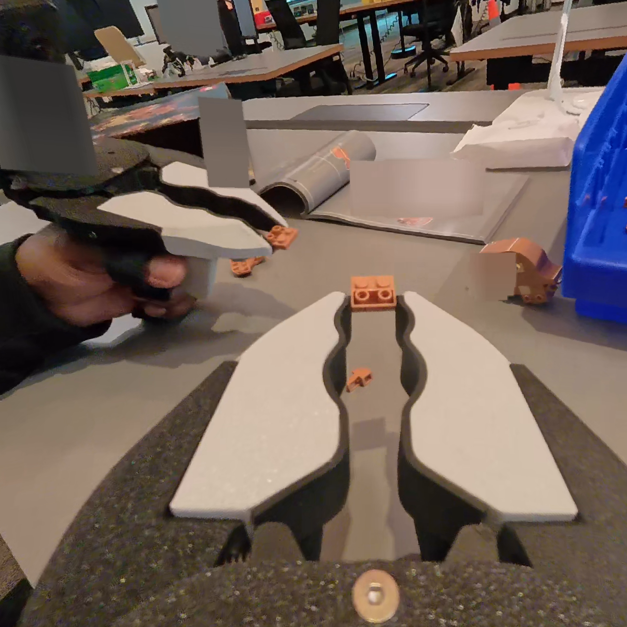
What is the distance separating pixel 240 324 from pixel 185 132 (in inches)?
16.01

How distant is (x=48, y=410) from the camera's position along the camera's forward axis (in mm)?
291

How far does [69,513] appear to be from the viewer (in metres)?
0.220

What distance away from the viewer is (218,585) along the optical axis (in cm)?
5.2

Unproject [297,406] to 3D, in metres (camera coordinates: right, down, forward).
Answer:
(-0.002, 0.020, 0.083)

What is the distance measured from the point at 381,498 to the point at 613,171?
27.2 cm

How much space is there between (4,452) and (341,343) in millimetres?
268

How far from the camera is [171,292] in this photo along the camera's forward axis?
11.52 inches

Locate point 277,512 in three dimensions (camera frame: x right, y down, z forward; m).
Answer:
(-0.005, 0.033, 0.065)

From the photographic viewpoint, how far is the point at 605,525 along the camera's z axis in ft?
0.177

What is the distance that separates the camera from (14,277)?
0.281 meters

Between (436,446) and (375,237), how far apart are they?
29.7cm

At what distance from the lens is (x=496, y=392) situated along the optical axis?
8.1 centimetres

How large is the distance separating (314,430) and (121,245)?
20.3cm

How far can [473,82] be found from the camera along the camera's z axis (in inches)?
151.29

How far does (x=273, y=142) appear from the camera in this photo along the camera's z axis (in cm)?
66.6

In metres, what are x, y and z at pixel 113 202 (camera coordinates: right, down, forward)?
(-0.106, -0.061, 0.239)
